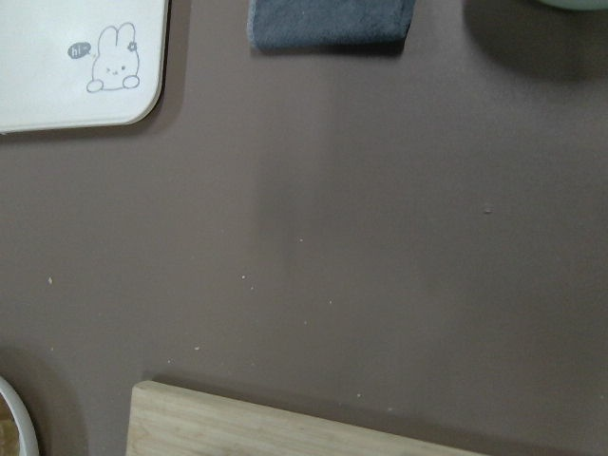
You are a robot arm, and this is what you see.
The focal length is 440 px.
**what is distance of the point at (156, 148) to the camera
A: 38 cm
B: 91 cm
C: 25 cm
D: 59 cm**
A: 38 cm

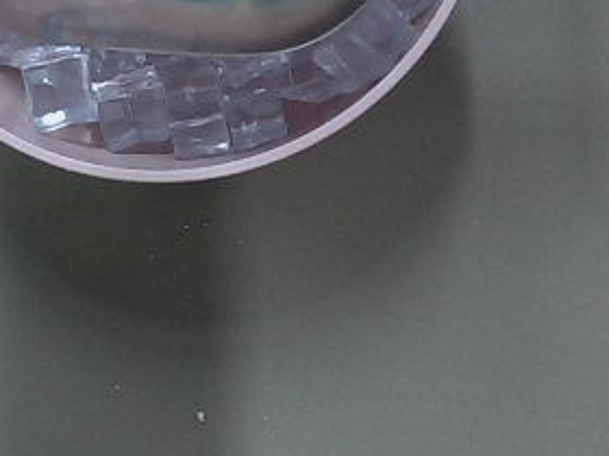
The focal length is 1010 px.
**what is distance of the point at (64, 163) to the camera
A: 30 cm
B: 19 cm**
A: 30 cm

